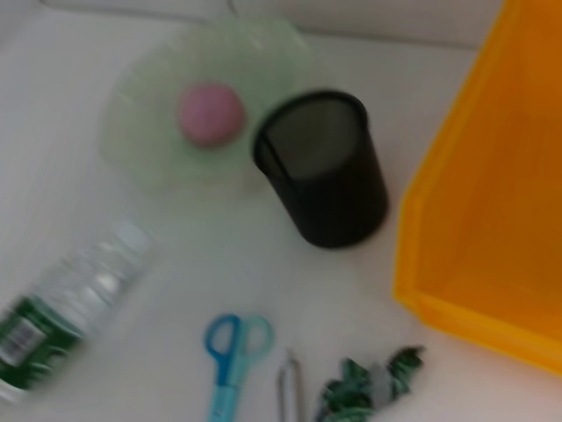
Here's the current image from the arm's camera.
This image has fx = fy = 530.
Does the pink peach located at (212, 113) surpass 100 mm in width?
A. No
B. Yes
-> A
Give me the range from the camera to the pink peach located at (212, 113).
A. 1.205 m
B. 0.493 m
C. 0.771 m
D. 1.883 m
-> B
